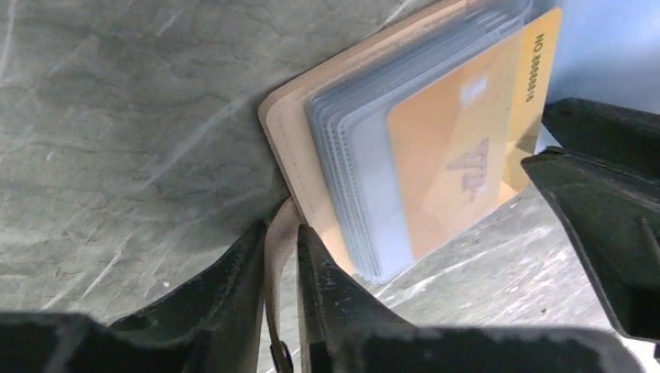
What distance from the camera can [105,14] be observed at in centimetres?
8.2

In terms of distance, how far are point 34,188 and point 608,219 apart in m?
0.164

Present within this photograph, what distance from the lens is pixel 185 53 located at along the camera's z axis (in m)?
0.095

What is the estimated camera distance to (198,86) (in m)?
0.102

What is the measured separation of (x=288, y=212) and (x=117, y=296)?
2.24 inches

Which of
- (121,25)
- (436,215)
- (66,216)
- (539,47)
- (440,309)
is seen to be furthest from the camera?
(440,309)

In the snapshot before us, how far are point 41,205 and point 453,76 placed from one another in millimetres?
102

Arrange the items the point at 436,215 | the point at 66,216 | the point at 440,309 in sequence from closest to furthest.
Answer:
the point at 66,216 → the point at 436,215 → the point at 440,309

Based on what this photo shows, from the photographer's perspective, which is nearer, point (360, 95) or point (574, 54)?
point (360, 95)

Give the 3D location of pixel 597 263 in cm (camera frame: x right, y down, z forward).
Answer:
(9.2, 2.7, 17.0)

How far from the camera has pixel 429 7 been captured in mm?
116

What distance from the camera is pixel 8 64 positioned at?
8.0 cm

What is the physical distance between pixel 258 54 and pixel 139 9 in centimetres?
2.7

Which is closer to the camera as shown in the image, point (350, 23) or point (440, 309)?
point (350, 23)

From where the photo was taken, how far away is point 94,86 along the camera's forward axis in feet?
0.296

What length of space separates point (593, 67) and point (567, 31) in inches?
1.02

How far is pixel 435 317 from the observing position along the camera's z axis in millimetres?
297

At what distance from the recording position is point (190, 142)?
0.367 ft

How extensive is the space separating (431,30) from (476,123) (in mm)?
33

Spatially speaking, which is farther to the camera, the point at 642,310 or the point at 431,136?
the point at 642,310

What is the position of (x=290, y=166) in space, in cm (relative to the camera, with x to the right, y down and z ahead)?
(-1.1, -0.5, 12.7)

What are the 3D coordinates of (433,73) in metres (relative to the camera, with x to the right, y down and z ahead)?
(0.025, -0.027, 0.116)

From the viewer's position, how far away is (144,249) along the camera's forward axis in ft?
0.427
